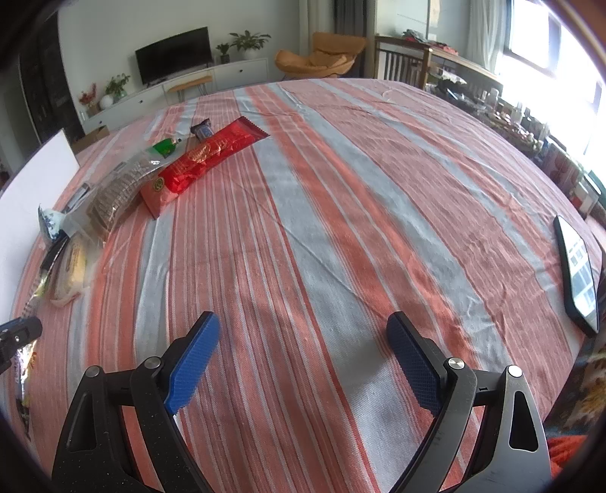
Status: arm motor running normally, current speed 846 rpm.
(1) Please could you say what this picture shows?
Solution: It shows a gripper above a striped cloth with packaged items on it, in a bright living space.
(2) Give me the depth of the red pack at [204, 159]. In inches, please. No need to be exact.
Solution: 8
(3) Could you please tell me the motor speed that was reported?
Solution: The reported motor speed is 846 rpm.
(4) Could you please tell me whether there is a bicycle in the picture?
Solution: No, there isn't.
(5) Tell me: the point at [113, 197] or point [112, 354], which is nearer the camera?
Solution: point [112, 354]
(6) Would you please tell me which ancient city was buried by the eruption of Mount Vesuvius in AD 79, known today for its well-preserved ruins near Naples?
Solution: That city was Pompeii.
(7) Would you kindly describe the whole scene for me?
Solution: A gripper with two dark fingers and blue pads reaches over a surface covered in red, pink and grey striped cloth. Several packaged items lie on the left, and a phone-like device rests near the right edge. Behind it is a bright room with a television, plants, a tan armchair and a cluttered area by the window.
